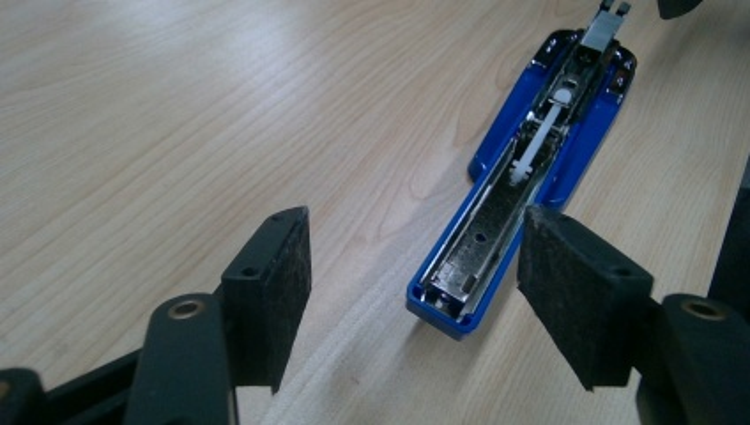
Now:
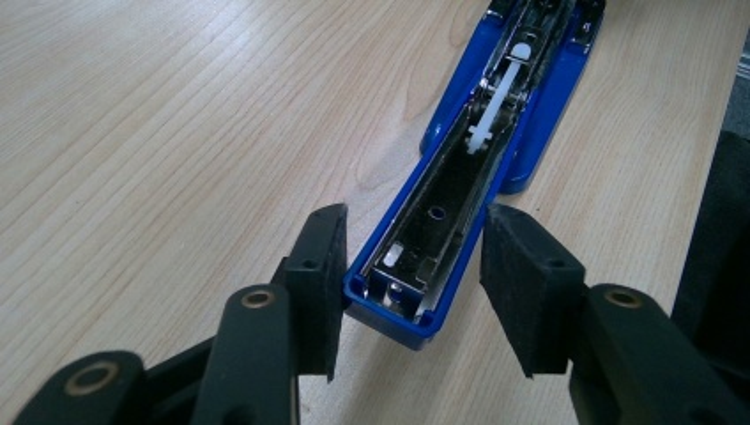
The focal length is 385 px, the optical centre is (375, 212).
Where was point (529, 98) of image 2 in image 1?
[570, 132]
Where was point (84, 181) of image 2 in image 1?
[172, 169]
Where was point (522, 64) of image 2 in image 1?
[563, 107]
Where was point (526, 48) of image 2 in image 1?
[567, 94]
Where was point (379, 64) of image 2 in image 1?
[433, 97]
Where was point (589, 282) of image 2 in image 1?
hidden
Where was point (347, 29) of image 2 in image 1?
[407, 66]
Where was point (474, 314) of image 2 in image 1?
[511, 315]
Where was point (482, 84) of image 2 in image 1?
[528, 118]
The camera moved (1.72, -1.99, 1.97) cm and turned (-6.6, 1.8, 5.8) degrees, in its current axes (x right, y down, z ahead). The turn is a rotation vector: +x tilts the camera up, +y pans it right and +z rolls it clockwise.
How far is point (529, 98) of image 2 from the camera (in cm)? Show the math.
In image 1: (570, 132)
Lens distortion: small
With the camera's turn undone = (570, 132) rotated by (6.6, -1.8, -5.8) degrees = (550, 67)
Parallax in y = 67 - 98 = -31 px
Pixels from centre = 67 - 212 = -145 px
Depth = (focal length * move down - pixels from centre * move ahead) / parallax = (385 * (-1.99) - (-145) * 1.97) / (-31) = (-766.15 - (-285.65)) / (-31) = -480.5 / (-31) = 15.5 cm
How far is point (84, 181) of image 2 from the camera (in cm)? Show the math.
In image 1: (172, 169)
Lens distortion: small
With the camera's turn undone = (172, 169) rotated by (6.6, -1.8, -5.8) degrees = (147, 145)
Parallax in x = 147 - 84 = 63 px
Pixels from centre = 147 - 375 = -228 px
Depth = (focal length * move right - pixels from centre * move ahead) / parallax = (385 * 1.72 - (-228) * 1.97) / 63 = (662.2 - (-449.16)) / 63 = 1111.36 / 63 = 17.6 cm
